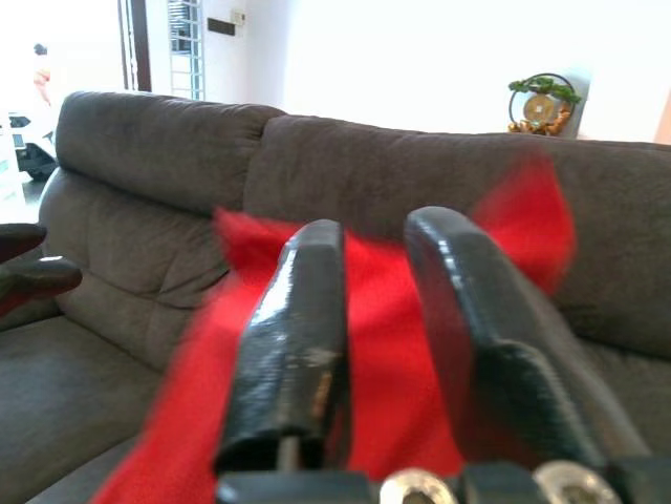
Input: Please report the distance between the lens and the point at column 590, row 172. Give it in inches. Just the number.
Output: 16.8
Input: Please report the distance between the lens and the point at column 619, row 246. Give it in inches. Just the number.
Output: 16.2
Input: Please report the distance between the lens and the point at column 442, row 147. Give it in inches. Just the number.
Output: 19.9
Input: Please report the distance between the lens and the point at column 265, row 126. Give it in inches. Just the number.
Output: 28.4
